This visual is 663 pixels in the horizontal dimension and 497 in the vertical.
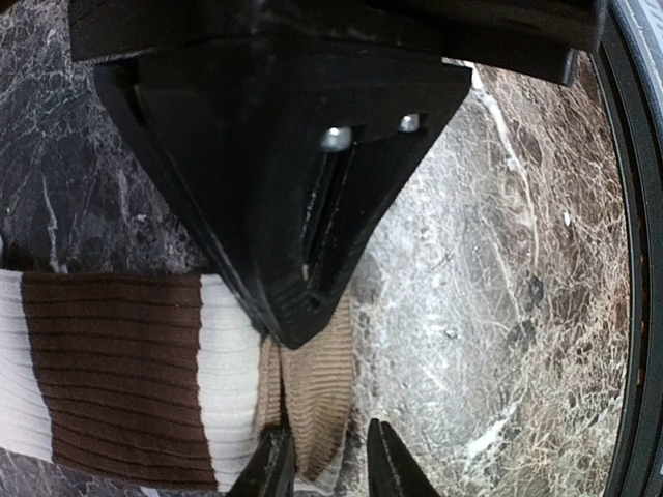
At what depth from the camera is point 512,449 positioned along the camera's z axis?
0.361 ft

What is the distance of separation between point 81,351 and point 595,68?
24.9 centimetres

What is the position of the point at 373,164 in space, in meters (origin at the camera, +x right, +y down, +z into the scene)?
(0.011, -0.019, 0.077)

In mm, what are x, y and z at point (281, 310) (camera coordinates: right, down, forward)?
(-9, 13, 75)

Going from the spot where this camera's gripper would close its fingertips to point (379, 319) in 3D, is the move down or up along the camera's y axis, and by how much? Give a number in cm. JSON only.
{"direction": "up", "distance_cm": 3.2}

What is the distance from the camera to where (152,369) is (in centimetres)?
9.5

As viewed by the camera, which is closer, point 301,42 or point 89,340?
point 301,42

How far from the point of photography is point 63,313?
92mm

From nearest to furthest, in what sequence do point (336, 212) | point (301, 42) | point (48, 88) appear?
point (301, 42) → point (336, 212) → point (48, 88)

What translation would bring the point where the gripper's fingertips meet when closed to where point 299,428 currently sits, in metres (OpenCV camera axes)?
(-0.009, -0.003, 0.001)

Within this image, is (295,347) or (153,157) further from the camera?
(295,347)

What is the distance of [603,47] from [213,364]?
0.236 m

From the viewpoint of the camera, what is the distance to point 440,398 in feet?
0.358

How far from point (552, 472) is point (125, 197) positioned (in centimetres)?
20.1

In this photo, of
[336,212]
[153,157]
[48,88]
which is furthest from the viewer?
[48,88]

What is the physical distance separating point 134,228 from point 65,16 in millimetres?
113

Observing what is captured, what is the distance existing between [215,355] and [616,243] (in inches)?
6.52

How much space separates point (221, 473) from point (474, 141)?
143mm

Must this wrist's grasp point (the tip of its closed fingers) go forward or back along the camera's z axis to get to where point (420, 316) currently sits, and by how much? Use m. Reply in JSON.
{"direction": "forward", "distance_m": 0.018}

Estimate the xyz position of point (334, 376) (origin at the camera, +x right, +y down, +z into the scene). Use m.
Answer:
(0.003, 0.037, 0.101)

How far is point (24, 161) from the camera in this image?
102mm

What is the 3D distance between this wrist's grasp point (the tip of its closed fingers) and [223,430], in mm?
33

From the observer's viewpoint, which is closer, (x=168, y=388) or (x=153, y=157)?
(x=153, y=157)

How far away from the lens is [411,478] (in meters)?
0.062

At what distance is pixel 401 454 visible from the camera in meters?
0.072

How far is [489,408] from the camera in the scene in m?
0.110

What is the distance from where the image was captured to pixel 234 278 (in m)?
0.074
